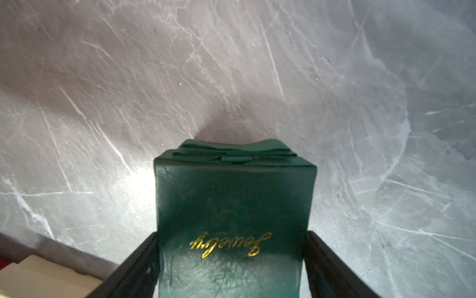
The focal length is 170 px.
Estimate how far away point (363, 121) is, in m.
0.146
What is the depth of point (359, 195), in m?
0.155
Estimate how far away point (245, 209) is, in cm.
8.9
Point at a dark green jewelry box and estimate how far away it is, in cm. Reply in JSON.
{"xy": [235, 193], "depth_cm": 8.7}
